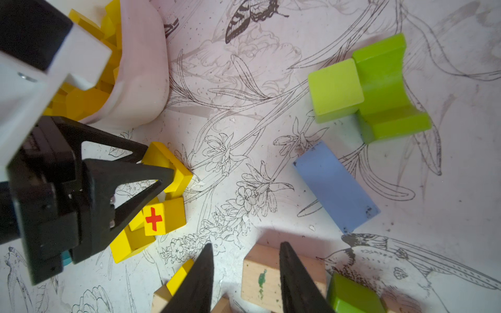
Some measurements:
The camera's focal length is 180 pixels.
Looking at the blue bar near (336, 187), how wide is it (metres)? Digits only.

0.029

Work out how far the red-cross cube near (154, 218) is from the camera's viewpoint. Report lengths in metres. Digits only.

0.175

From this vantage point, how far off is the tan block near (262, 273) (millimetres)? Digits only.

132

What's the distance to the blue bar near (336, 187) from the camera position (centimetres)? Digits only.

12.9

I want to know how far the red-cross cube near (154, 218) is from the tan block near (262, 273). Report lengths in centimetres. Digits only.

11.5

